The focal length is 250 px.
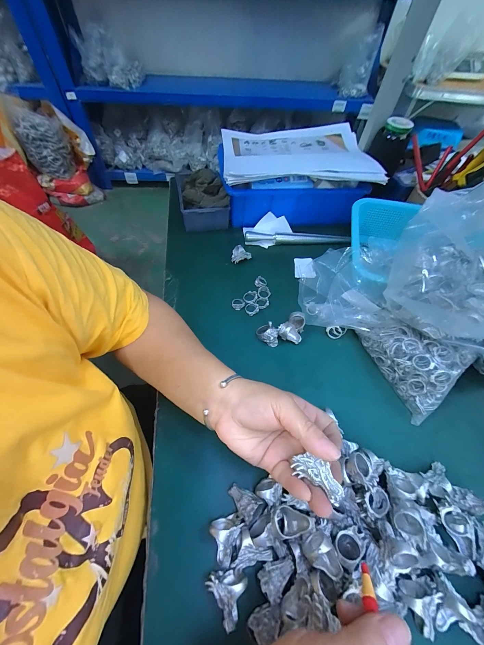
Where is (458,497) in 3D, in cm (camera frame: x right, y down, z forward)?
(24.1, 19.5, 27.7)

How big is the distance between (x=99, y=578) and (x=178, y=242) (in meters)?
0.480

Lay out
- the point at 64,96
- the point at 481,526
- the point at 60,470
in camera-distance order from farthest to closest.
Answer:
the point at 64,96 > the point at 481,526 > the point at 60,470

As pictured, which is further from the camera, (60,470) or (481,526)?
(481,526)

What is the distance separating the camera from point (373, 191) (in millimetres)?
485

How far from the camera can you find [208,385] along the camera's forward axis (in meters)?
0.243

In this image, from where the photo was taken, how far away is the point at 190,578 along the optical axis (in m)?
0.234

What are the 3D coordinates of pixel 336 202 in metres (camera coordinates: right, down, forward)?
(0.196, -0.248, 0.514)

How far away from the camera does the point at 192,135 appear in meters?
1.991

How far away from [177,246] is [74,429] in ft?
1.303

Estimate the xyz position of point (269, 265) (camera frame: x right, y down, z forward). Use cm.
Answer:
(5.4, -10.9, 47.8)

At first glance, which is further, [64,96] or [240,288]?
[64,96]

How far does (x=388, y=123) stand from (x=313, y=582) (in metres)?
0.681

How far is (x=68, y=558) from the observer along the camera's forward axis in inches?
6.74

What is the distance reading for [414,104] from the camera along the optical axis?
1358 millimetres

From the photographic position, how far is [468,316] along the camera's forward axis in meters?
0.299

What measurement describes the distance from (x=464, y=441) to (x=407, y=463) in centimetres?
9.3

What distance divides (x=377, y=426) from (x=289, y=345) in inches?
6.19

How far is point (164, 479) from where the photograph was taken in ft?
0.911

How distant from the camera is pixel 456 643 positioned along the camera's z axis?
23.2cm

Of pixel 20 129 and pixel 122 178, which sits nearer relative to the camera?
pixel 20 129

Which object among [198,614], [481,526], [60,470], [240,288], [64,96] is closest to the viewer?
[60,470]

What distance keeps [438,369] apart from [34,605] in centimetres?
41.6
